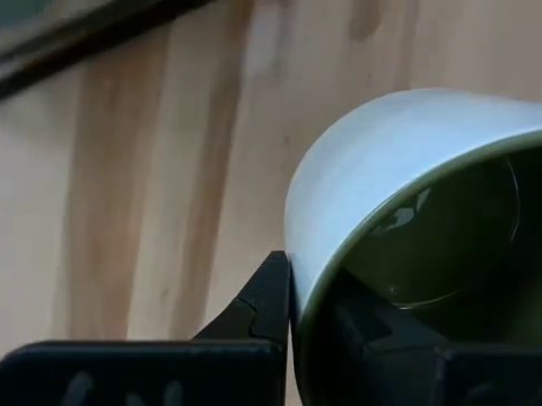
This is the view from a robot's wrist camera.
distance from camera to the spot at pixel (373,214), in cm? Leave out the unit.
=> 6.9
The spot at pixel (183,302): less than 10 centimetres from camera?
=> No
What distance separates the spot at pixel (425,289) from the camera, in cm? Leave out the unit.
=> 13.5
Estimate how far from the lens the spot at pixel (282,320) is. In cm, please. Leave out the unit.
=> 6.5
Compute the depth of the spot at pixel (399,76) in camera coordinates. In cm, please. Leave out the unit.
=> 21.8
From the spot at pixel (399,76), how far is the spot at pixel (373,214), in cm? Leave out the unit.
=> 17.7
